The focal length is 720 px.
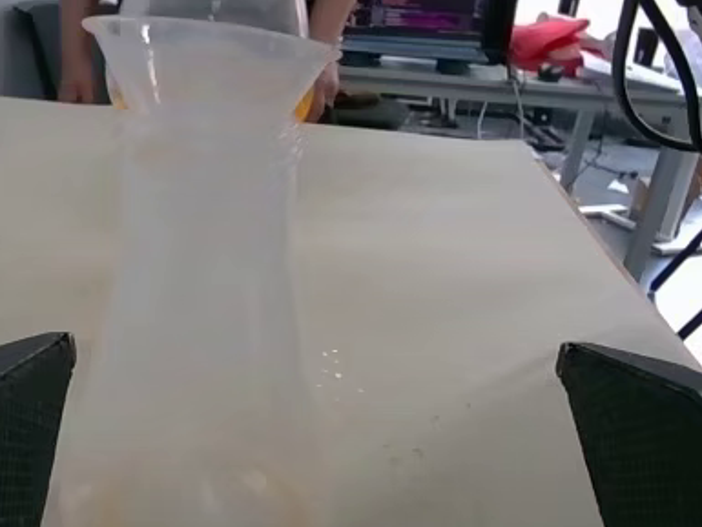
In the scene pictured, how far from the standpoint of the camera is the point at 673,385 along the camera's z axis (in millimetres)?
81

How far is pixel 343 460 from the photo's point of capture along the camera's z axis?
0.847ft

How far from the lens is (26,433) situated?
77 millimetres

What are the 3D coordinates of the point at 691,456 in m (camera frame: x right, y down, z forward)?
(0.035, 0.020, 0.076)

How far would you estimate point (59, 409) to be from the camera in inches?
3.64

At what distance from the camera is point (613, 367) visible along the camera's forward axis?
0.095 m

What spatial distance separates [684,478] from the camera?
7.7cm

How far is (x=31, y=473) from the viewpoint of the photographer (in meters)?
0.079

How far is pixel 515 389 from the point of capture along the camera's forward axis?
32.5 cm

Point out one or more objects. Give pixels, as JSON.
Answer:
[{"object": "funnel", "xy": [206, 62]}]

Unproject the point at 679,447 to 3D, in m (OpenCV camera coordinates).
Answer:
(0.034, 0.020, 0.078)
